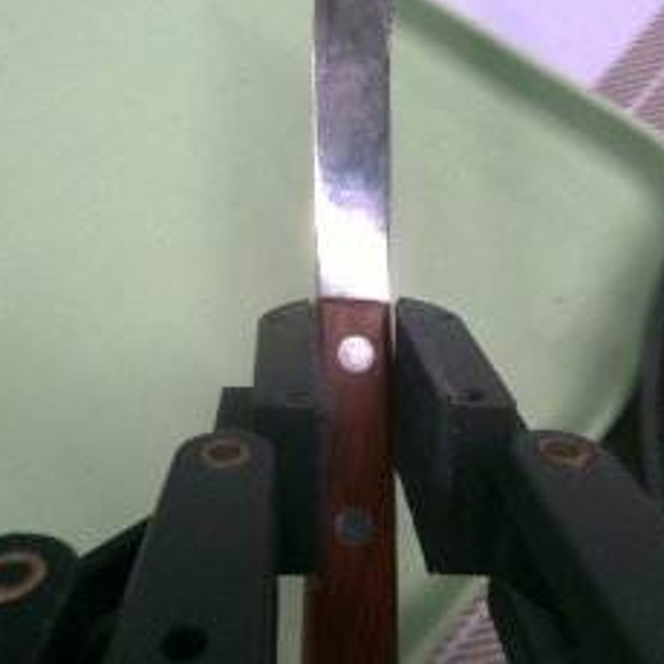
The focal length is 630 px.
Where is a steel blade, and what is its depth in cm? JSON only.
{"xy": [342, 90], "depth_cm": 9.9}
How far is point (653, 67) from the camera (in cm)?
18.0
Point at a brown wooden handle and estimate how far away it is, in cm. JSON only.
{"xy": [350, 590], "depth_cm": 8.9}
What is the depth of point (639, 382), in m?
0.134
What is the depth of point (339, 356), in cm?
9.5
